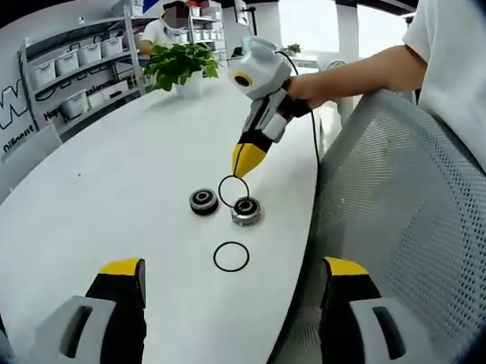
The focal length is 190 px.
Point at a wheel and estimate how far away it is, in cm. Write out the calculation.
Position in the image: (204, 201)
Edge pixels: (204, 189), (204, 215)
Apparent span = 215 - 189 = 26 px
Physical span ≈ 4.0 cm
Distance = focal length * physical span / apparent span = 190 * 4.0 / 26 = 29.2 cm
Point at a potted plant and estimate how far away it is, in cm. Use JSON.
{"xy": [179, 63], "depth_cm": 71.3}
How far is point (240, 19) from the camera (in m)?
1.507
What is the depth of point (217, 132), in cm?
49.3
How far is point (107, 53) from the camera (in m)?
1.456
